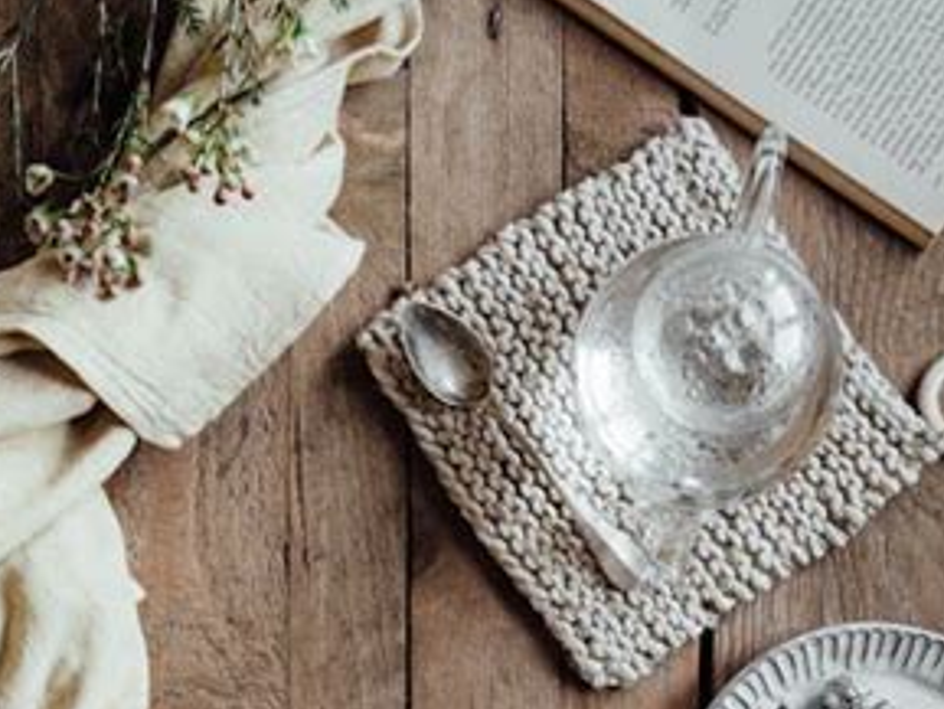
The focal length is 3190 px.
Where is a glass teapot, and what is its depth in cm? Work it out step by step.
Pixel: (707, 367)
Opposite edges: (651, 557), (782, 135)
Apparent span = sqrt((782 - 651)^2 + (557 - 135)^2) = 442 px
Real span: about 20.7 cm
Distance from the camera = focal length * real span / apparent span = 3190 * 20.7 / 442 = 149.4 cm
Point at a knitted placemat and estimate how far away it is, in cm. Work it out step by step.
Pixel: (543, 406)
Opposite edges: (498, 236), (752, 596)
Apparent span = sqrt((752 - 498)^2 + (596 - 236)^2) = 441 px
Real span: about 20.8 cm
Distance from the camera = focal length * real span / apparent span = 3190 * 20.8 / 441 = 150.5 cm
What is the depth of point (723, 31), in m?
1.52
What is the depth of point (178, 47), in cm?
146.6
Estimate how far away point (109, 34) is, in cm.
149.2
